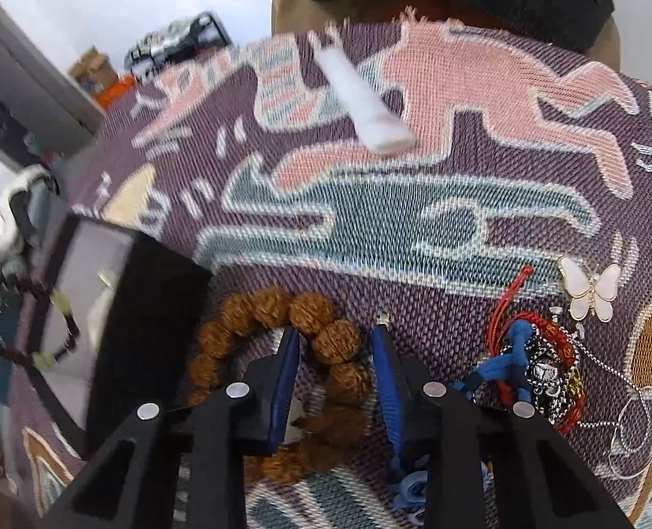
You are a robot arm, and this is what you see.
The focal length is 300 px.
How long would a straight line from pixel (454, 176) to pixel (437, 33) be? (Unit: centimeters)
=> Approx. 12.6 centimetres
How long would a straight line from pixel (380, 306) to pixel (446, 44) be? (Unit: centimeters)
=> Approx. 19.2 centimetres
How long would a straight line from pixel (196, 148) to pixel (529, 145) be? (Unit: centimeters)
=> Approx. 23.8 centimetres
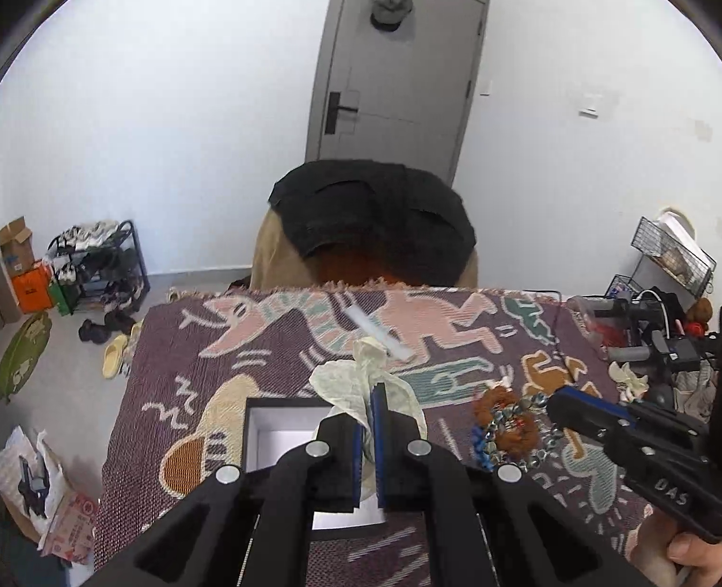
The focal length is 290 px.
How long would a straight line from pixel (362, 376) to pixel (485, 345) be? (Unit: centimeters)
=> Approx. 36.3 centimetres
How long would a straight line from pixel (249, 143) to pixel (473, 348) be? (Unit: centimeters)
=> Approx. 145.4 centimetres
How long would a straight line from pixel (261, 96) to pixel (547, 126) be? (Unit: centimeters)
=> Approx. 133.6 centimetres
